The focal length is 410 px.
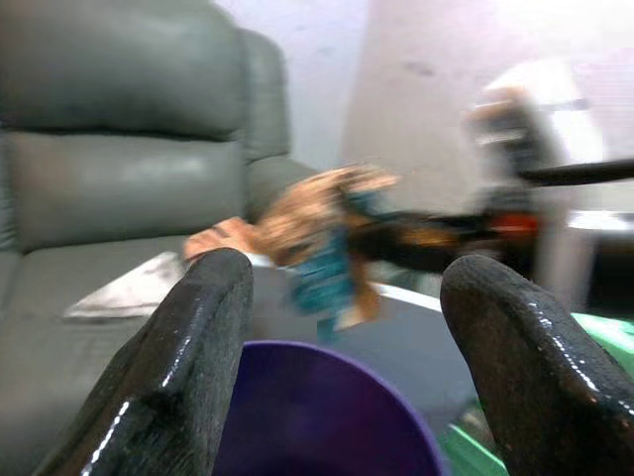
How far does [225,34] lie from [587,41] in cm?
80.4

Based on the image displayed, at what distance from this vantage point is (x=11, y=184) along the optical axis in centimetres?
82.3

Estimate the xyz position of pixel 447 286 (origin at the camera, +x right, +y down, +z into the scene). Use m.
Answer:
(0.032, 0.013, 0.102)

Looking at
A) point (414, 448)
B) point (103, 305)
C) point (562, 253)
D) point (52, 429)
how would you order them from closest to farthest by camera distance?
point (562, 253), point (414, 448), point (52, 429), point (103, 305)

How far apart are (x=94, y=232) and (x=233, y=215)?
30.8 cm

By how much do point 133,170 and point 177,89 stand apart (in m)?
0.208

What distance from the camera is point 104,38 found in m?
0.838

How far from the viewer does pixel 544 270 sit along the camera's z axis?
6.73 inches

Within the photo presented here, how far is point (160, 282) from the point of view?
0.759 m

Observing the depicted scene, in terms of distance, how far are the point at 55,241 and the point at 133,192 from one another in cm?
18.4

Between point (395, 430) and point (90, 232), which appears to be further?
point (90, 232)

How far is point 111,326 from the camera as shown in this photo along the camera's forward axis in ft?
2.093

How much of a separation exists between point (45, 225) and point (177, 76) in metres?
0.427

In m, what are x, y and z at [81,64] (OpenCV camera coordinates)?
(-0.496, -0.355, 0.829)

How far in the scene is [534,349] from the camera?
64 mm

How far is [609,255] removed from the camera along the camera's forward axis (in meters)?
0.159

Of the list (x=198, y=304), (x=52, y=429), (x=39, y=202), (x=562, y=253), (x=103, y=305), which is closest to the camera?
(x=198, y=304)

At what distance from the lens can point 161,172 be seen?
917mm

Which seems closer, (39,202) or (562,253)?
(562,253)

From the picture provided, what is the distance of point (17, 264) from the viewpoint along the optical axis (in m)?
0.784

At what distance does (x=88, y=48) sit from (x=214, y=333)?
0.979 metres

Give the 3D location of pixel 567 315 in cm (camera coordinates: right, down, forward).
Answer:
(4.3, 1.4, 6.9)
